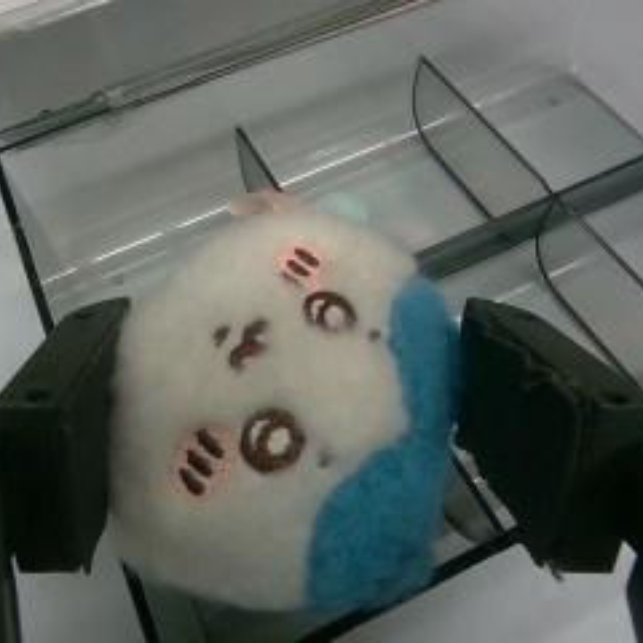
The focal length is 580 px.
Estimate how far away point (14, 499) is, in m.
0.069
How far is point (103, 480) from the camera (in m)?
0.079
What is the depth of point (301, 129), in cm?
17.3
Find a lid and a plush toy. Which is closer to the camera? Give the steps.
Lid: at (76, 60), depth ≈ 22.1 cm
Plush toy: at (285, 376), depth ≈ 7.3 cm
Depths: 7.3 < 22.1
Answer: plush toy
